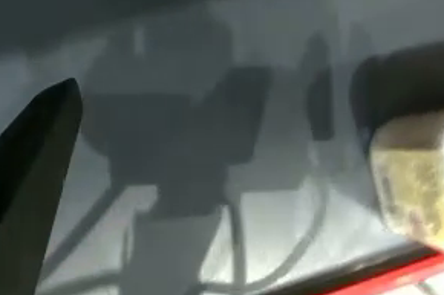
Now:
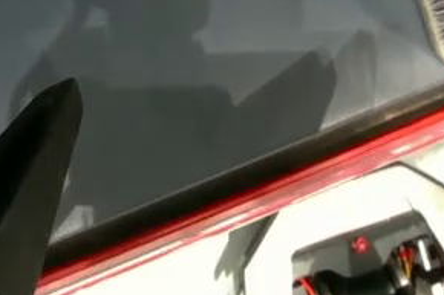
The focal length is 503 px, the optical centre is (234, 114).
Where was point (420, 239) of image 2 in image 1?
out of view
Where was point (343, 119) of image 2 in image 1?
[308, 267]
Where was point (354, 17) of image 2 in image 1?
[321, 188]
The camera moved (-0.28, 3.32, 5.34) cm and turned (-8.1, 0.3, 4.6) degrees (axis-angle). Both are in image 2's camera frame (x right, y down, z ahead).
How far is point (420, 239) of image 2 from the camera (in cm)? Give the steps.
Match in image 1: out of view, so can't triangulate
Depth by eye ≈ 93.3 cm
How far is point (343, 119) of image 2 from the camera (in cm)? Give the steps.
Match in image 1: (308, 267)
Lens distortion: small
With the camera's turn undone = (308, 267) rotated by (8.1, -0.3, -4.6) degrees = (312, 186)
Shift in y = 186 - 119 = 67 px
Pixels from centre = 186 - 114 = 72 px
Depth = (focal length * move down - pixels from centre * move ahead) / shift = (503 * 3.32 - 72 * 5.34) / 67 = (1669.96 - 384.48) / 67 = 1285.48 / 67 = 19.2 cm
